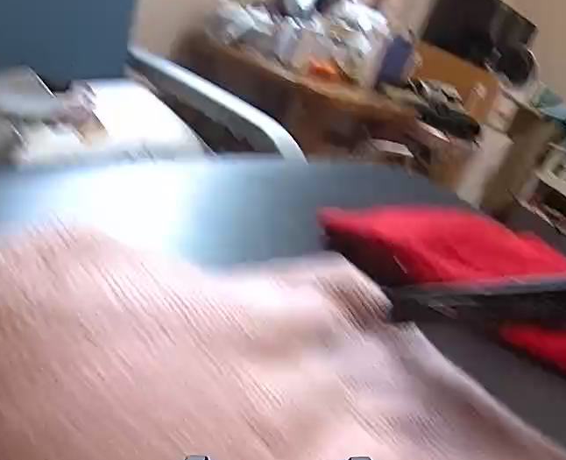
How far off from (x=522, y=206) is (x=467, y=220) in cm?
230.6

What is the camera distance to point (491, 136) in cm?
230.6

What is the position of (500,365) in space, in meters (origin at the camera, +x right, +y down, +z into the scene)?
(0.205, 0.122, 0.459)

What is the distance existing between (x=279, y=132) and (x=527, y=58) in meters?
2.232

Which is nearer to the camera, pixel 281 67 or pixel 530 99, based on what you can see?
pixel 281 67

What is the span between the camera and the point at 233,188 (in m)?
0.581

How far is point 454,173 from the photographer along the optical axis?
6.861ft

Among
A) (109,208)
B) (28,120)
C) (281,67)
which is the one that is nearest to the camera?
(109,208)

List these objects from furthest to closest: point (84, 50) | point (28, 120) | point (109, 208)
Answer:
point (84, 50) > point (28, 120) > point (109, 208)

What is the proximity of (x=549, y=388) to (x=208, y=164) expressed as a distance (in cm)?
44.6

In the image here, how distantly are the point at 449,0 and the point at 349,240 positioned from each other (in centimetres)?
228.5

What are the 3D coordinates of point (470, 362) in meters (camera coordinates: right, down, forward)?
(0.168, 0.114, 0.445)

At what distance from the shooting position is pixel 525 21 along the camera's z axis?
264.0cm

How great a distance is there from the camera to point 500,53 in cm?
257.3

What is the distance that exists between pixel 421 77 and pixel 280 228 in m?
1.941

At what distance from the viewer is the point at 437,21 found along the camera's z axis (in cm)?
240.1

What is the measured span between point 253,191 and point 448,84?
1.893 m

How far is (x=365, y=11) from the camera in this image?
1629mm

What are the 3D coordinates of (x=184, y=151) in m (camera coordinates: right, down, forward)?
(-0.171, -0.141, 0.922)

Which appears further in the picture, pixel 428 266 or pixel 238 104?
pixel 238 104

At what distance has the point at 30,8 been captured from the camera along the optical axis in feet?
2.832

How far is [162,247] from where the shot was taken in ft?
1.395

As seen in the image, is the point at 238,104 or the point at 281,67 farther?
the point at 281,67
